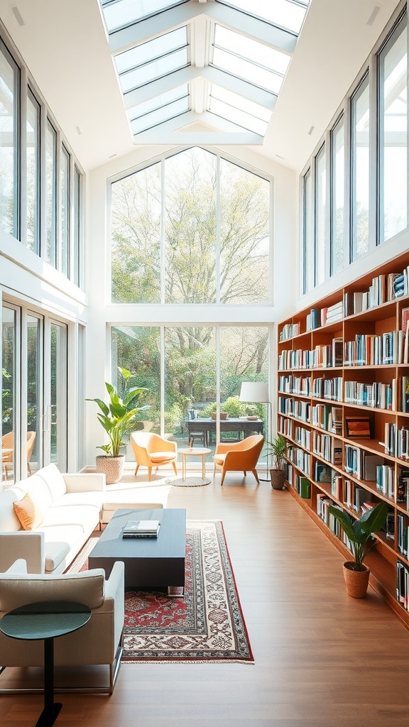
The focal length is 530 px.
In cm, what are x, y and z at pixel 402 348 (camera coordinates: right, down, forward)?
(142, -11, 380)

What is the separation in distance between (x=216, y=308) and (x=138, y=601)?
608 cm

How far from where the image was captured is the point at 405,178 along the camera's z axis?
186 inches

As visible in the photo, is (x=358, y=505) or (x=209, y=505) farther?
(x=209, y=505)

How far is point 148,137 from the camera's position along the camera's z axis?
876cm

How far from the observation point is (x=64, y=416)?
311 inches

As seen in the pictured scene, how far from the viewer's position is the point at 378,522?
3990 millimetres

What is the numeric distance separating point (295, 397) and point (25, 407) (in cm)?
403

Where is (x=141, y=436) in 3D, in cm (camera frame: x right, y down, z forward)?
(-106, 123, 899)

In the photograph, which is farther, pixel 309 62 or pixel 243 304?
pixel 243 304

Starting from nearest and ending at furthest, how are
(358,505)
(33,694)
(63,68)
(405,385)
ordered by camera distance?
(33,694) → (405,385) → (358,505) → (63,68)

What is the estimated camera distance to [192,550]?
526 cm

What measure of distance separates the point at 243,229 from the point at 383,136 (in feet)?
14.9

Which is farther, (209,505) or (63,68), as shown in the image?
(209,505)

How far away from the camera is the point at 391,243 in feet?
15.7

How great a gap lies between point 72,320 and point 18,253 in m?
2.83

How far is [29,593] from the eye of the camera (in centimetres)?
285

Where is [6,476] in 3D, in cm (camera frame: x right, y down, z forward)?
(-195, 111, 527)

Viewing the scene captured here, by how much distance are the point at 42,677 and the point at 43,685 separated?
0.08 m

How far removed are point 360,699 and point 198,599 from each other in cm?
160

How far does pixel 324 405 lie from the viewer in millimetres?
6293

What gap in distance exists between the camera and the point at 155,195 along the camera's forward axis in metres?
9.63

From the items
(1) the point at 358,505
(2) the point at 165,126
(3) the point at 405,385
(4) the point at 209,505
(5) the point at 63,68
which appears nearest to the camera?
(3) the point at 405,385
